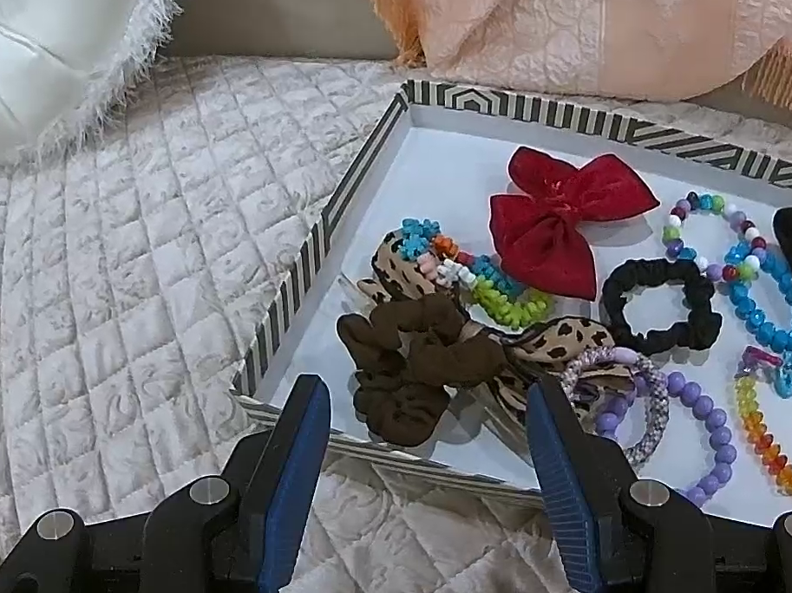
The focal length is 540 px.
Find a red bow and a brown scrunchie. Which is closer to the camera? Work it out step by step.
Red bow: at (540, 244), depth ≈ 25.2 cm
Brown scrunchie: at (400, 396), depth ≈ 20.7 cm
Depths: 20.7 < 25.2
Answer: brown scrunchie
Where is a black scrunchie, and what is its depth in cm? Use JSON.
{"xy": [694, 334], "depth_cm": 23.0}
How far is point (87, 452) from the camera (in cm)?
21.6
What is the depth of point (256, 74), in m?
0.434
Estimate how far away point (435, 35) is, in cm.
38.2
